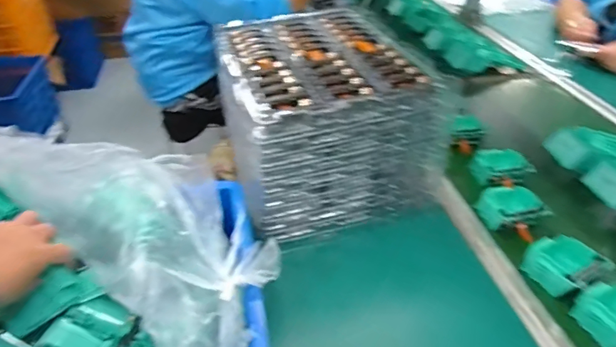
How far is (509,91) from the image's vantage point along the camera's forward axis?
110.8cm

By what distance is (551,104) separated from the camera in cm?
107.0

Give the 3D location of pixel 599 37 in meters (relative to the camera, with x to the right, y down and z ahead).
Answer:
(0.779, -0.364, 1.222)

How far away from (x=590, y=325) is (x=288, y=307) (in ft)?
1.224

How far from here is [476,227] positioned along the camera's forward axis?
0.689 metres

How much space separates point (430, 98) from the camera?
609mm

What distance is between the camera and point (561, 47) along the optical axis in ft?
3.926

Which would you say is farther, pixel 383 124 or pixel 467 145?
pixel 467 145

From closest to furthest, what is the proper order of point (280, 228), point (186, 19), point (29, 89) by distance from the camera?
1. point (280, 228)
2. point (186, 19)
3. point (29, 89)

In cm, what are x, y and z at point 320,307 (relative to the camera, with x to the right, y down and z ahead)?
(1.8, 18.7, 65.3)

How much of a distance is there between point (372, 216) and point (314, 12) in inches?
17.98

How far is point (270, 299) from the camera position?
0.646 metres

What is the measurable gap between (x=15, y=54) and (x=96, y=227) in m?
2.047

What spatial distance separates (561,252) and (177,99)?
129.8 cm

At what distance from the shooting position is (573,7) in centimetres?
126.9

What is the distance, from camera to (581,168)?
0.750 m

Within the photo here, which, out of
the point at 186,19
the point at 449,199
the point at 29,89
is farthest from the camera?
the point at 29,89

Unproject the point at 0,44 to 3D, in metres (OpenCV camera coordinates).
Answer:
(-1.369, -0.576, 2.101)

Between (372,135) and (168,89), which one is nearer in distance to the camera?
(372,135)

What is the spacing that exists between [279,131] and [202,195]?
0.153 metres

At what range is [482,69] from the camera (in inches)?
45.19

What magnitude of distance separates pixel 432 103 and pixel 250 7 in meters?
0.861

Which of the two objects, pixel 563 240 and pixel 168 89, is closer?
pixel 563 240
